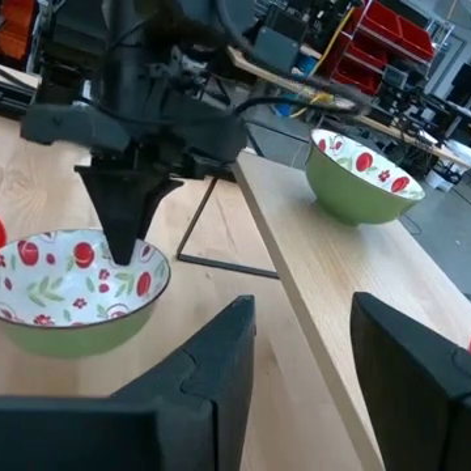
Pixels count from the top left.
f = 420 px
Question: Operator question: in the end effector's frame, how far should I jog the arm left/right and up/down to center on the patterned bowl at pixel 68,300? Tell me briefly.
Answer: Shift 0.147 m left and 0.091 m down.

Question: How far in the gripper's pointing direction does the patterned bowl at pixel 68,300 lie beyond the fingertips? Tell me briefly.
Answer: About 0.168 m, forward only.

